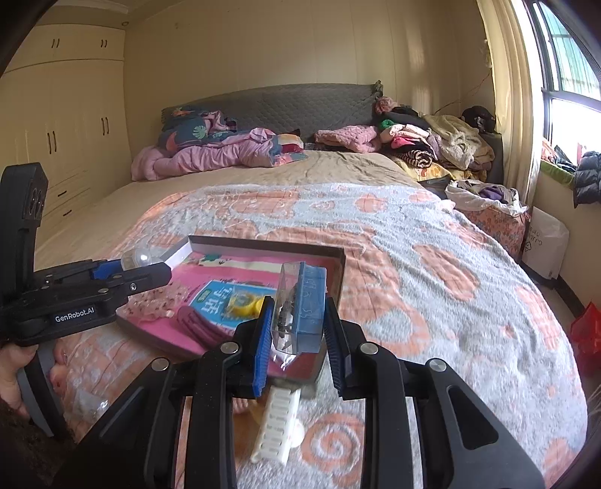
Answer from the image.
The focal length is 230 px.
distance between the white ribbed clip located at <276, 427> and the blue card located at <218, 301> - 20 cm
Euclidean the blue insert located at <302, 312>–point <443, 288> - 29 cm
which farther the blue insert located at <302, 312> or the blue card located at <218, 301> - the blue card
point <234, 138> camera depth - 122 cm
depth reading for the white ribbed clip located at <276, 427> - 14 cm
3D distance between point <134, 198> and point <234, 138> - 67 cm
depth at point <414, 430> - 10 cm
